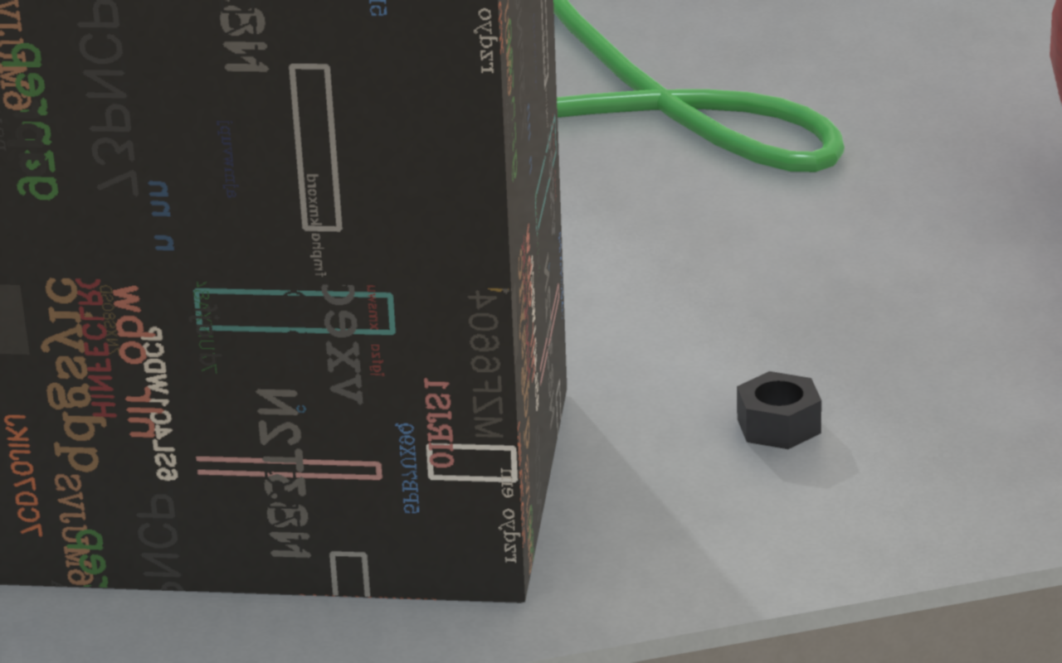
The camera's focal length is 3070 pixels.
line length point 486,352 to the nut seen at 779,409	75mm
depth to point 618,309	553mm
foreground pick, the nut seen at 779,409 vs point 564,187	The nut seen at 779,409
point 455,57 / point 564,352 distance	105mm
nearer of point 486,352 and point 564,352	Point 486,352
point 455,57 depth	428mm
